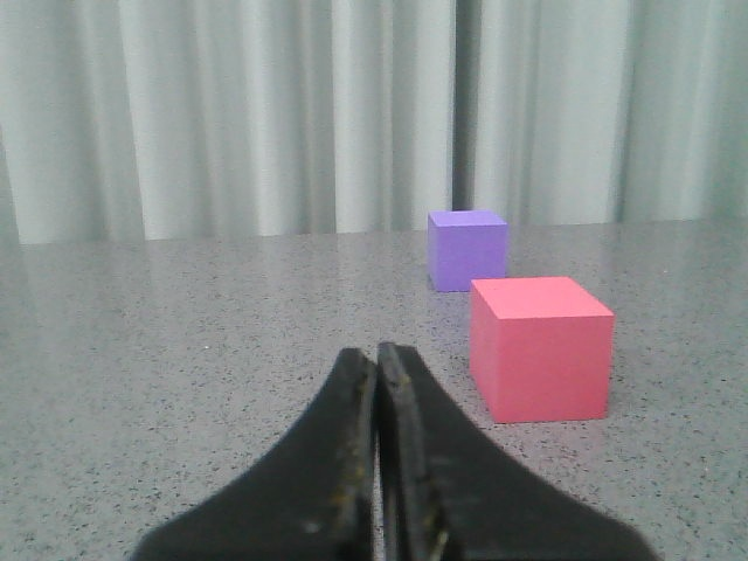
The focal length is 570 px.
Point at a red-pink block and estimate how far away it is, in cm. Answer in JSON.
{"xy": [541, 332], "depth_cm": 29.4}
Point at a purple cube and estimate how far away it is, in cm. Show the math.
Position in the image: (469, 240)
Endpoints: (468, 210), (468, 290)
Size in pixels = 290 - 210 = 80 px
Physical size ≈ 7.5 cm
Depth = focal length · physical size / size in pixels = 570 · 7.5 / 80 = 53.4 cm
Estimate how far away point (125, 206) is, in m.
0.722
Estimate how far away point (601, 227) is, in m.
0.721
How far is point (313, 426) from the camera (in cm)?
8.2
